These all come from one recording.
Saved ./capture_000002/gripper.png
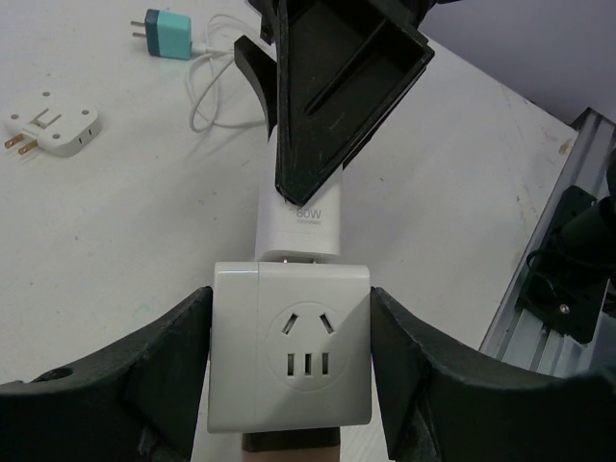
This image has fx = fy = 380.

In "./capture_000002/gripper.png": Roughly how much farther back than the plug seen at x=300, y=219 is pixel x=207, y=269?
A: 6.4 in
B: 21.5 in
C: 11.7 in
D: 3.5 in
A
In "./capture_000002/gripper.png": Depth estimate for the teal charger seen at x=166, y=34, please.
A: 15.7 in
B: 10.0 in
A
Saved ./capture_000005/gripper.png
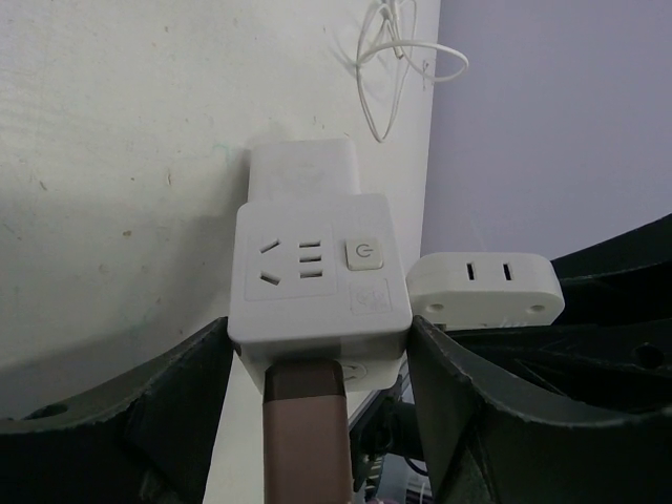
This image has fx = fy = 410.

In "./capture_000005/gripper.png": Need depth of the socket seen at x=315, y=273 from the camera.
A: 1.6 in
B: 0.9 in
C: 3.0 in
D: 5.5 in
D
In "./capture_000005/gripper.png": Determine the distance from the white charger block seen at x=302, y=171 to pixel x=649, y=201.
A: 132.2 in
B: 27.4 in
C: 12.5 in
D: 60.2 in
B
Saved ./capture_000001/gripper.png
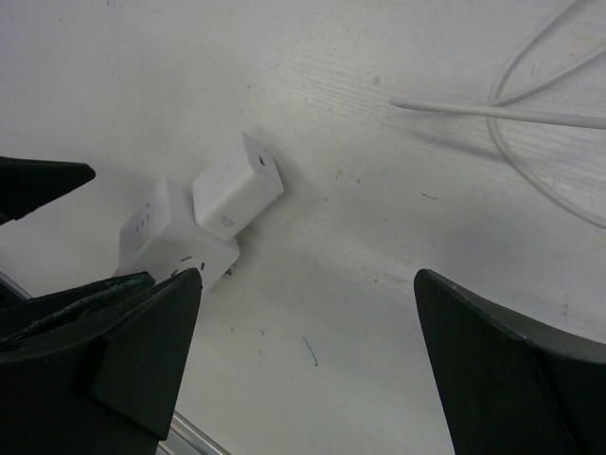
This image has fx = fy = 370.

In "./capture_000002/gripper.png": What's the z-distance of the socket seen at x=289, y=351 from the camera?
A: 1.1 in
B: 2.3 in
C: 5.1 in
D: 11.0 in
C
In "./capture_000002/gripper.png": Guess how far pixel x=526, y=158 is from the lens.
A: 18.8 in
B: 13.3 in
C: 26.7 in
A
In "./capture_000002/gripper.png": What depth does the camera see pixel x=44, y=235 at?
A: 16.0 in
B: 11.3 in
B
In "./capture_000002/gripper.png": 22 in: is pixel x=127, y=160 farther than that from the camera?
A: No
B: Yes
A
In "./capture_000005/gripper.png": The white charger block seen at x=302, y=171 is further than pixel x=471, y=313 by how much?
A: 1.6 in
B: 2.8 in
A
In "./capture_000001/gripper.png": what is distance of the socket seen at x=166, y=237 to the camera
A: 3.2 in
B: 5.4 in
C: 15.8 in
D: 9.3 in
D
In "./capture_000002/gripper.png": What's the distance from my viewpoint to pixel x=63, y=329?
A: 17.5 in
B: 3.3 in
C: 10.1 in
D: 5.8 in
C
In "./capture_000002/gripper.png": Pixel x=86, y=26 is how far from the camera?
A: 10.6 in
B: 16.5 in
B
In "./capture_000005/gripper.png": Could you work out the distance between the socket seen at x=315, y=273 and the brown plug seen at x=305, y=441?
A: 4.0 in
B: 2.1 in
B
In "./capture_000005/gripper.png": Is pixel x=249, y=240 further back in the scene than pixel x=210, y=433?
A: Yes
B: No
A
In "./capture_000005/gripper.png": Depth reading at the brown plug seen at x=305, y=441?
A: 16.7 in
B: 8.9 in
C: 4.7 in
C
